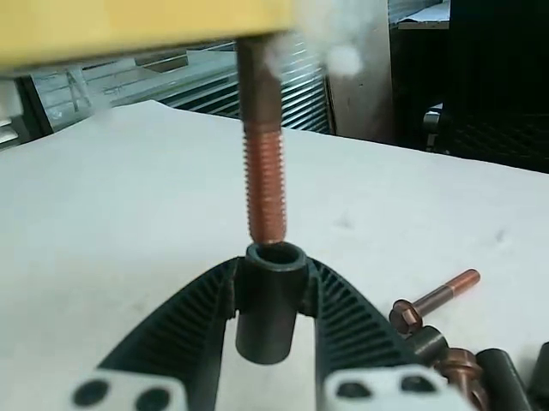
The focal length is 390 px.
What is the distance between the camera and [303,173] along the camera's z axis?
43.7cm

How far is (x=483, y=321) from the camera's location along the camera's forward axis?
0.238 m

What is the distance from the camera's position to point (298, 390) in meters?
0.209

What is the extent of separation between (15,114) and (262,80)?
0.868 meters

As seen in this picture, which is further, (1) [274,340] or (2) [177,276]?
(2) [177,276]

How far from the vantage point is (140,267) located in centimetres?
31.2

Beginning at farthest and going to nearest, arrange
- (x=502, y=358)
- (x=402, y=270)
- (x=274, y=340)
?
(x=402, y=270)
(x=502, y=358)
(x=274, y=340)

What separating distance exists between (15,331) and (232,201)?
0.207 metres

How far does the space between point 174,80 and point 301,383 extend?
2.858 ft

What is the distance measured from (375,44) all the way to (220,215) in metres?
1.202

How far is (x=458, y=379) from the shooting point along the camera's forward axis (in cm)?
17.7

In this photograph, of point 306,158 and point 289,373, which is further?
point 306,158

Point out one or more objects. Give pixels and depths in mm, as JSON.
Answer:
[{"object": "black sleeve", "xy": [268, 304], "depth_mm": 118}]

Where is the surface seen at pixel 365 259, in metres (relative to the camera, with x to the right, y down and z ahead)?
(0.064, 0.041, 0.297)

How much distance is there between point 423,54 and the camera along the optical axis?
1670 millimetres

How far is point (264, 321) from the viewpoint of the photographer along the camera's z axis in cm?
12.1

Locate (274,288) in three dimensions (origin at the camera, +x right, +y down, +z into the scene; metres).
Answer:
(-0.002, 0.025, 0.116)

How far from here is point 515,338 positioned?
22.4 centimetres
